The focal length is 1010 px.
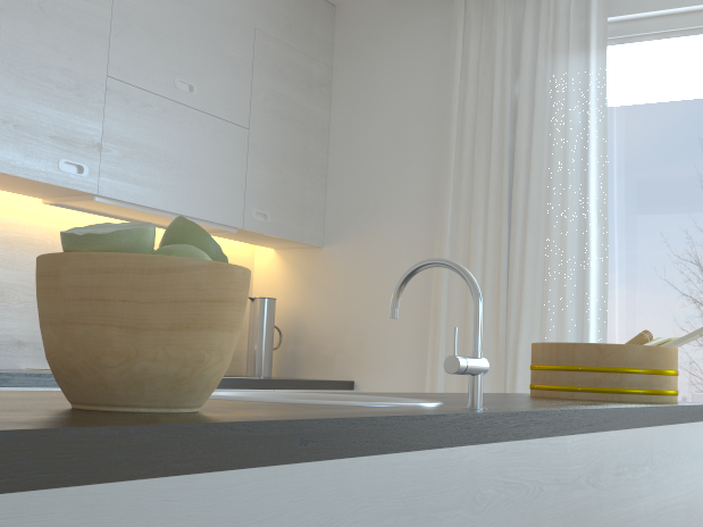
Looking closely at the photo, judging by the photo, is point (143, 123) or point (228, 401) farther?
point (143, 123)

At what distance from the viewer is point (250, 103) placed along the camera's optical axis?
13.7ft

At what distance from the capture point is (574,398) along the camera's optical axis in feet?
8.00

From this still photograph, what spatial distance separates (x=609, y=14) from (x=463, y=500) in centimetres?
323

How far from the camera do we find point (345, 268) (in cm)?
455

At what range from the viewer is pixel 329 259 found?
4.60 meters

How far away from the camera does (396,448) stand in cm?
108

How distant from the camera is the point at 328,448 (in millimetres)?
970

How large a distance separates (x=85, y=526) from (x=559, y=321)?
334 centimetres

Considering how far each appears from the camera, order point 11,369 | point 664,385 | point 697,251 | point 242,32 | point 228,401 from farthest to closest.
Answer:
point 242,32
point 697,251
point 11,369
point 664,385
point 228,401

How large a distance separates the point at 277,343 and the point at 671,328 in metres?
1.80

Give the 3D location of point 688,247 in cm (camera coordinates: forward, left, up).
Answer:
(385, -131, 6)

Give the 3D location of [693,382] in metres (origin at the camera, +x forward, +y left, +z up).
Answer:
(3.79, -1.30, -0.45)

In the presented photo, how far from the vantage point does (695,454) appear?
7.53 ft

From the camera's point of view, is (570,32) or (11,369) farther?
(570,32)

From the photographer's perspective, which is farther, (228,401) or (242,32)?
(242,32)

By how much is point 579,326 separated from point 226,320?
123 inches

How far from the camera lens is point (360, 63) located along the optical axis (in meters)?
4.64

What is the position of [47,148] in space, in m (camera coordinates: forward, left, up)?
(3.26, 0.97, 0.37)

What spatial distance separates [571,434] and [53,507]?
3.42 feet

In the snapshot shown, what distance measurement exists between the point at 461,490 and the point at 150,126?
2707mm

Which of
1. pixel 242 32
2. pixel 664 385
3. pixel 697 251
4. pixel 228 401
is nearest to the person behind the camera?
pixel 228 401

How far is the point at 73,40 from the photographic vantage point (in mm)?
3361
